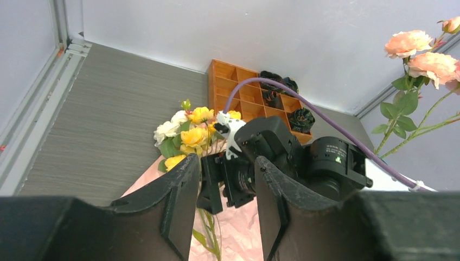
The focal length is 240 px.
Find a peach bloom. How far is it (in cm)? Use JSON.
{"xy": [408, 42], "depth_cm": 45.1}
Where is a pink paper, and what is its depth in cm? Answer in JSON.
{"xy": [238, 219], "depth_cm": 53.9}
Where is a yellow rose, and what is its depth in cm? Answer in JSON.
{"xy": [202, 114], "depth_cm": 58.9}
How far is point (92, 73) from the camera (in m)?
0.629
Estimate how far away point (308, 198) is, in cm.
7.6
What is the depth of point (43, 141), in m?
0.479
